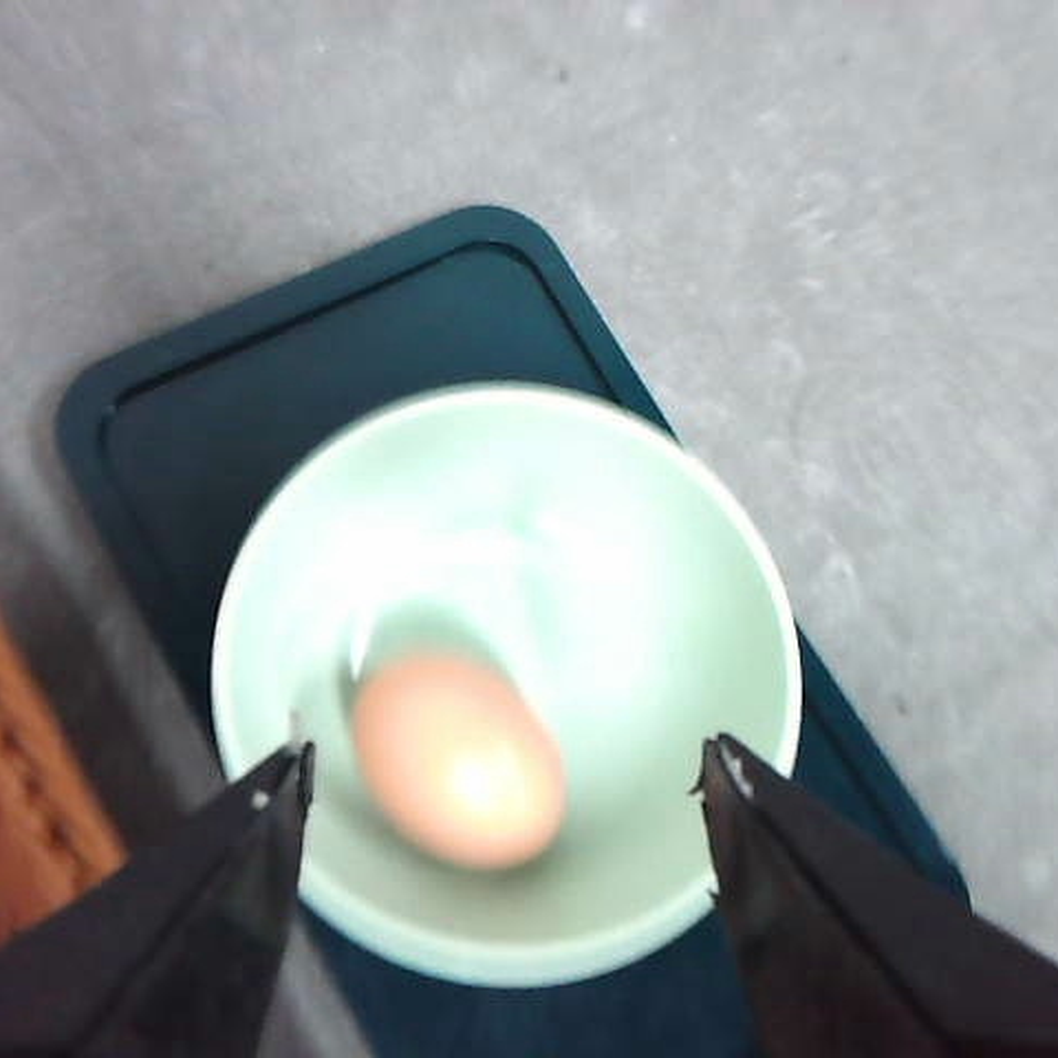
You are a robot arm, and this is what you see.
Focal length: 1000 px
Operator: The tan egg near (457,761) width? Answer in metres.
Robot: 0.066 metres, roughly.
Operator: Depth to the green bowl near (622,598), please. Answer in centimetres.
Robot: Somewhere near 28.9 centimetres.
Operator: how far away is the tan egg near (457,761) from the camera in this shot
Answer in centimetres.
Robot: Roughly 25.4 centimetres.
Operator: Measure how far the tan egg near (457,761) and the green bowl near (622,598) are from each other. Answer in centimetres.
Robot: 7.0 centimetres
